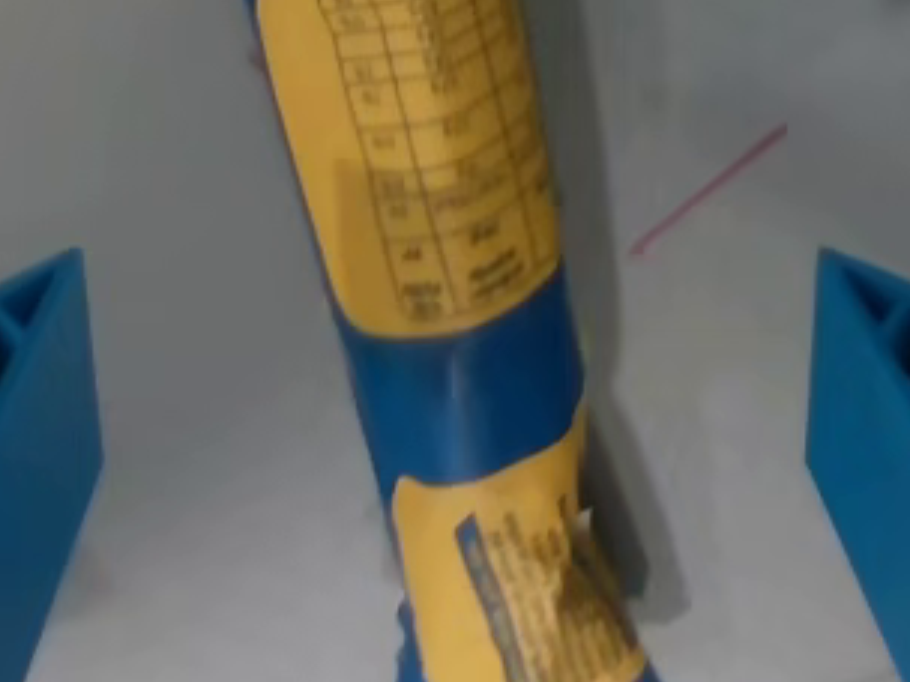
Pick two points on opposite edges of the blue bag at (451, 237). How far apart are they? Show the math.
True size ≈ 3.2 cm
Edge pixels: (320, 265), (557, 215)
Size in pixels = sqrt((557 - 320)^2 + (265 - 215)^2) = 242 px
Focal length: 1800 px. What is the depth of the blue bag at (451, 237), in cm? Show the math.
Distance = focal length * true size / size in pixels = 1800 * 3.2 / 242 = 23.8 cm
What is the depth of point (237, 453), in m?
0.275
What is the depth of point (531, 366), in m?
0.237
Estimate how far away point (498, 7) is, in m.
0.220
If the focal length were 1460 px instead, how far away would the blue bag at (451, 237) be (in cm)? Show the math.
Distance = focal length * true size / size in pixels = 1460 * 3.2 / 242 = 19.3 cm
